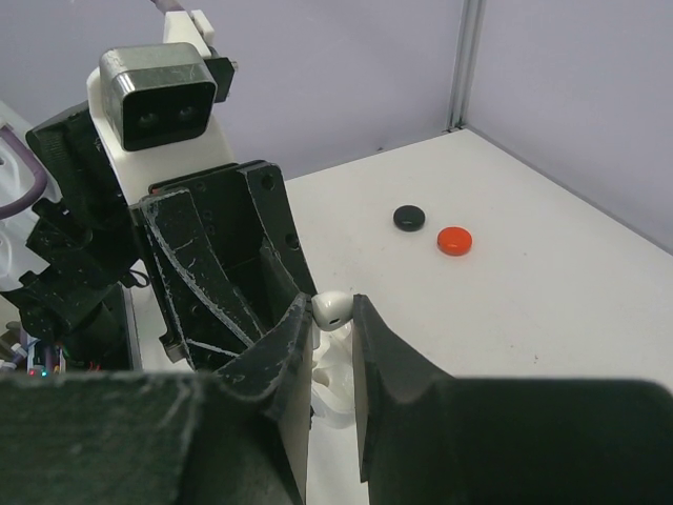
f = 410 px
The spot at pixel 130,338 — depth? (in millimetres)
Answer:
501
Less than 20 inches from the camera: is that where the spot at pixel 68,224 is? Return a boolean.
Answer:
True
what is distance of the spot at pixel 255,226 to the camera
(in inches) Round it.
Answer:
8
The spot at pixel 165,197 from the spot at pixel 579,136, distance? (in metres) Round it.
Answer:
0.70
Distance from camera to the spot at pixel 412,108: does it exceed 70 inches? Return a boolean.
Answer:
False
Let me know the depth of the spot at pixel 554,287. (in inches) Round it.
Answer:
21
